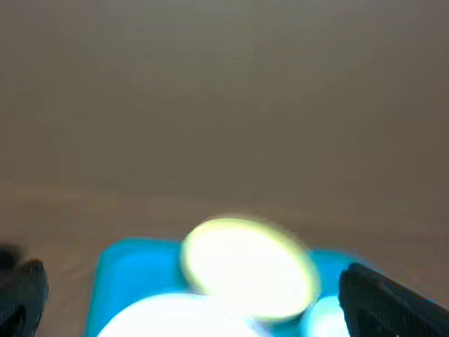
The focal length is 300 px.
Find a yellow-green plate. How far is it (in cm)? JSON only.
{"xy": [245, 265], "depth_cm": 45.1}
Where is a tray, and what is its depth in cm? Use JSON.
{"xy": [133, 272], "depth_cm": 40.4}
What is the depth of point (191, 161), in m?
0.65
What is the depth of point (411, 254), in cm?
60.0
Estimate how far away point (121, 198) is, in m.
0.60
